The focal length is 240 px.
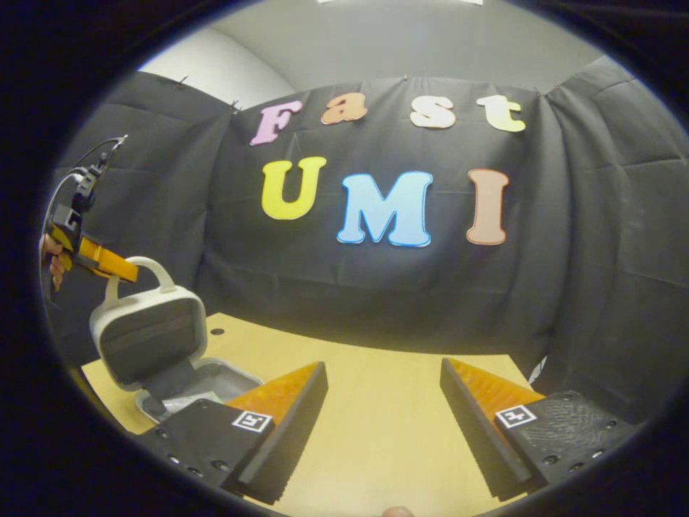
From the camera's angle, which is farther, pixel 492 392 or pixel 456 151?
pixel 456 151

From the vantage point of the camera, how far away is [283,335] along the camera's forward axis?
0.71 metres

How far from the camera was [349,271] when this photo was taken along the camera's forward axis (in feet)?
2.60

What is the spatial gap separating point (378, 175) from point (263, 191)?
50.1 centimetres

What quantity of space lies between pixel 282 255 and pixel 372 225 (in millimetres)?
381

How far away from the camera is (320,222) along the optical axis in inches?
32.54

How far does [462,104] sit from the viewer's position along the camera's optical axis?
2.008 feet

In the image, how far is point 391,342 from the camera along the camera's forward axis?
2.453 feet

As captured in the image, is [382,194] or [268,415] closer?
[268,415]

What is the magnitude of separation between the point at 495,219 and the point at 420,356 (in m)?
0.55

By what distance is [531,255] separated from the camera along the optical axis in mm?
555

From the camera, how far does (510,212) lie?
0.59m

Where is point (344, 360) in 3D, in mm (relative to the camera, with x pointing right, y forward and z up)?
(-10, 580, -319)

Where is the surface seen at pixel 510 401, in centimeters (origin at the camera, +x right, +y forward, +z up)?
(7.3, 6.4, -7.6)

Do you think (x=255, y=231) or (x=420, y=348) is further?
(x=255, y=231)

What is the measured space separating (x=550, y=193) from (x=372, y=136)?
69.2cm

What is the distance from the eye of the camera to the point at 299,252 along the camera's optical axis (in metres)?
0.86
